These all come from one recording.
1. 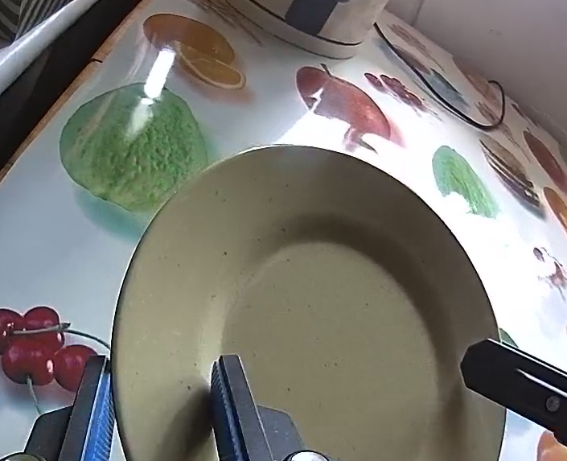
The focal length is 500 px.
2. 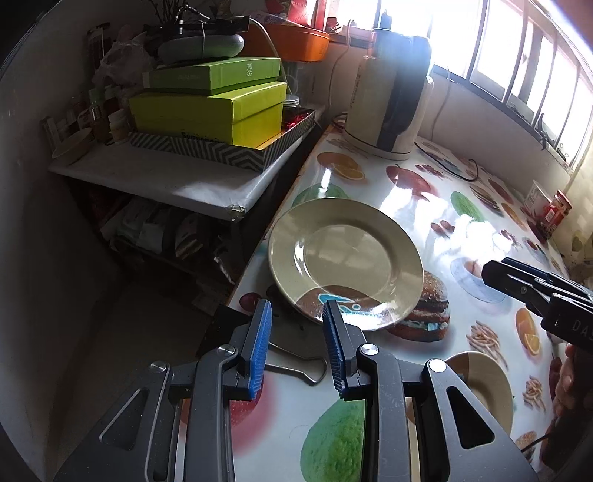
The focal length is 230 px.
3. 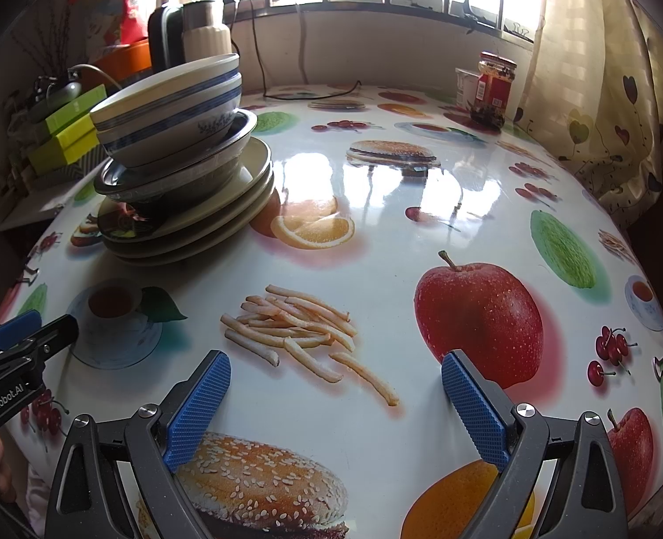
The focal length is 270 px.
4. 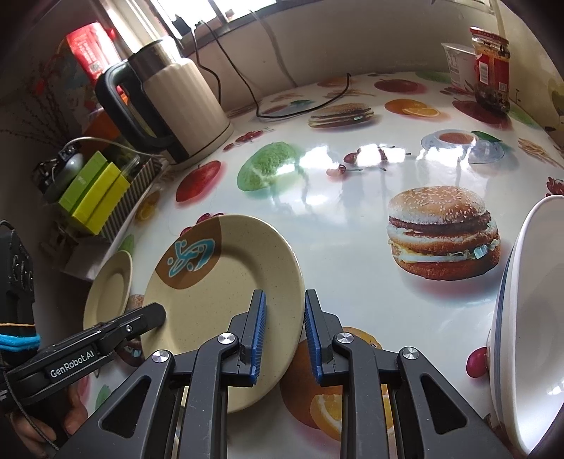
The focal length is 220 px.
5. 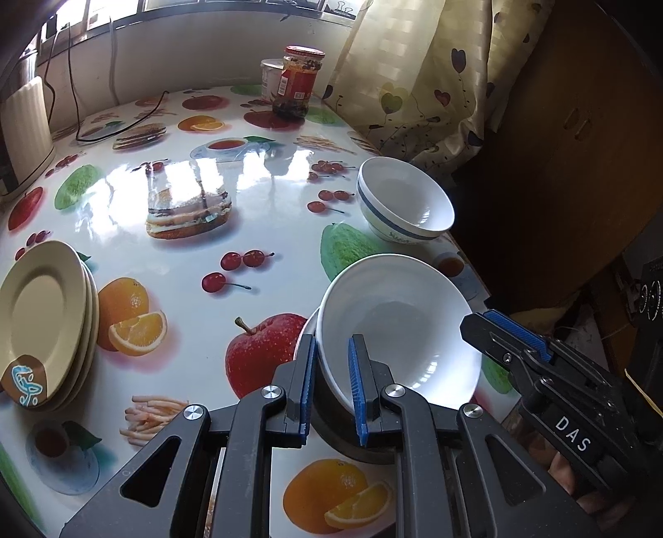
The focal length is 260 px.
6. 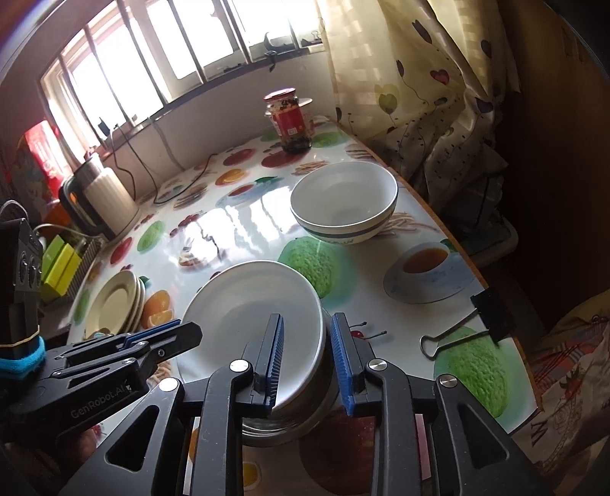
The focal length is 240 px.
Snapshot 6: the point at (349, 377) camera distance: 72 millimeters
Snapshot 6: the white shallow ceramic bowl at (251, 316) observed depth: 168 millimeters
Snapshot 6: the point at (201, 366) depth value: 149 millimeters
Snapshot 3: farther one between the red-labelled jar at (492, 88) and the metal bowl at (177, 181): The red-labelled jar
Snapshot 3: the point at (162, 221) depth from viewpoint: 140 millimeters
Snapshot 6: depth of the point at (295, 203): 241 millimeters
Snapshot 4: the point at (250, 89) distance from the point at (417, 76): 387 millimeters
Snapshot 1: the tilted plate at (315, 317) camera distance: 153 millimeters
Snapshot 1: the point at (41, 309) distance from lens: 166 millimeters
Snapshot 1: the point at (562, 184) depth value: 571 millimeters
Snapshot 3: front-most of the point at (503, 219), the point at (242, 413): The point at (242, 413)
